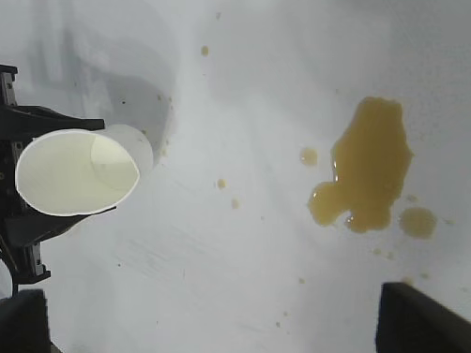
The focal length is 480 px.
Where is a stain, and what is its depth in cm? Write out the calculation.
Location: (372, 154)
Opposite edges: (332, 153), (403, 180)
Apparent span = sqrt((403 - 332)^2 + (180 - 153)^2) = 76 px
True span: about 4.2 cm
Distance from the camera = focal length * true span / apparent span = 480 * 4.2 / 76 = 26.5 cm
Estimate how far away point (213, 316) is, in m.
0.376
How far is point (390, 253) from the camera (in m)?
0.265
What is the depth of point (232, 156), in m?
0.333
